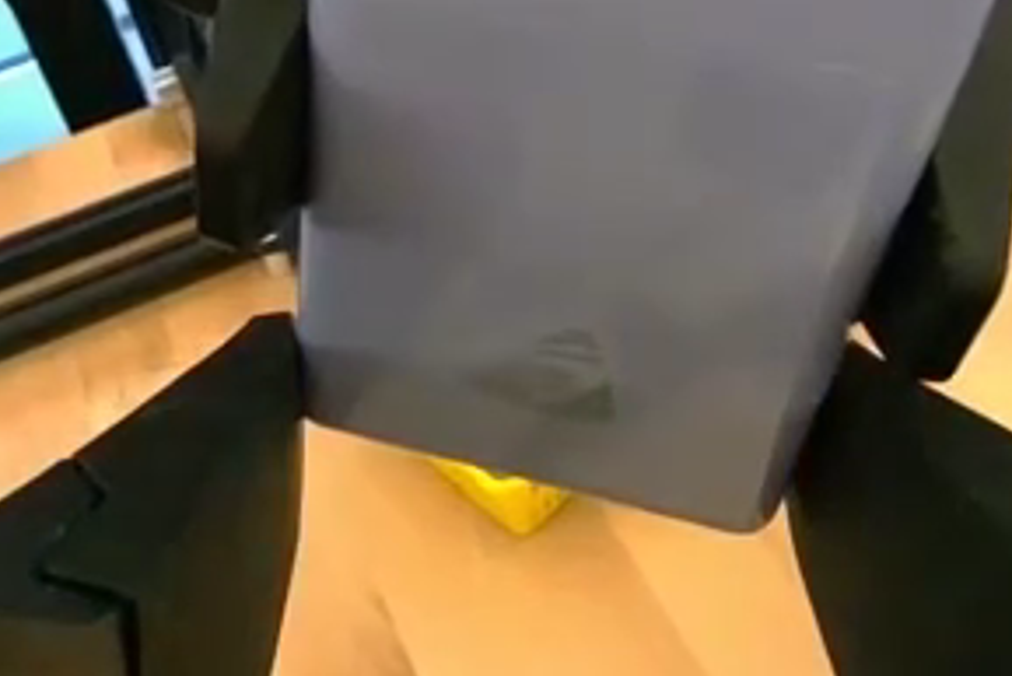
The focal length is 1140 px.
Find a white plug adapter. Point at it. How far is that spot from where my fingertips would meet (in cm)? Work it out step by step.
Where the fingertips would meet: pixel (535, 374), depth ≈ 11.0 cm
White plug adapter: pixel (649, 110), depth ≈ 8.0 cm
Forward = object depth − fingertip depth = 8.0 − 11.0 = -3.0 cm
Right of the fingertips ≈ 0.5 cm
Down from the fingertips ≈ -2.4 cm
Straight-line distance = √(forward² + right² + down²) = √((-3.0)² + 0.5² + (-2.4)²) = 3.9 cm
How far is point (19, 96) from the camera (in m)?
2.318
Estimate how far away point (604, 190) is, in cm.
8.5
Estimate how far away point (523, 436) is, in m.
0.100
